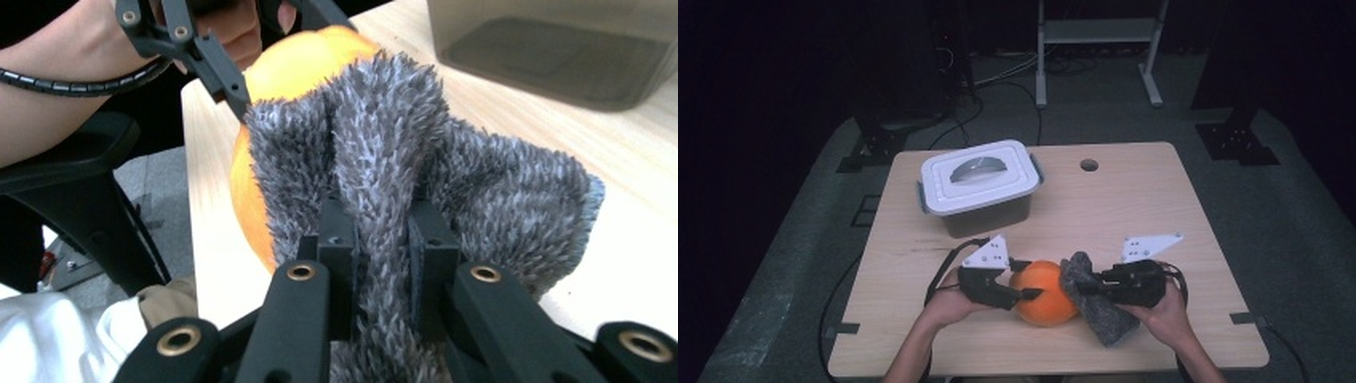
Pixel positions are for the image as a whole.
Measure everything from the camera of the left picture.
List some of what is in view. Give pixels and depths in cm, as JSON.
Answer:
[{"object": "orange ball", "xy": [304, 62], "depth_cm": 13.7}, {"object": "white-lidded storage box", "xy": [560, 40], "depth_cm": 26.1}, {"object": "grey fuzzy cloth", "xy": [384, 151], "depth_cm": 8.1}]

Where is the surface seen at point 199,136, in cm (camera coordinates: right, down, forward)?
(-15.9, -6.3, 39.4)

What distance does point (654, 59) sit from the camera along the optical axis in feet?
0.766

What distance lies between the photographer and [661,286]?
18.0cm

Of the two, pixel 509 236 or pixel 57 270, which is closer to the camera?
pixel 509 236

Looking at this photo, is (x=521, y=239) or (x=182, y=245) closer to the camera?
(x=521, y=239)

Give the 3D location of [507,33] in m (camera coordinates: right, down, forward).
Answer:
(0.142, -0.134, 0.289)

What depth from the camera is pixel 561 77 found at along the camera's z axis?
0.914 ft

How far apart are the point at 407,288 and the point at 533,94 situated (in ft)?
0.982

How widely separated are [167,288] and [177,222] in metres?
1.058

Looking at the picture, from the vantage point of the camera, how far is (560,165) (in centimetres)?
8.5

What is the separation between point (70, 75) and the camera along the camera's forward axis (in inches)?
10.48

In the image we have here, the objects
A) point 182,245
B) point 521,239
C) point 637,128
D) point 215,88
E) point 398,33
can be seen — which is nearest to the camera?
point 521,239

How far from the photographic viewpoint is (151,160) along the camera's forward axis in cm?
167.9

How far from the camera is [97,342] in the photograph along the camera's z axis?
0.308 meters

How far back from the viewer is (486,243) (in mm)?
88

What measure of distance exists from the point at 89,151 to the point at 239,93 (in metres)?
0.282

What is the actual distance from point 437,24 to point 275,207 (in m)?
0.322
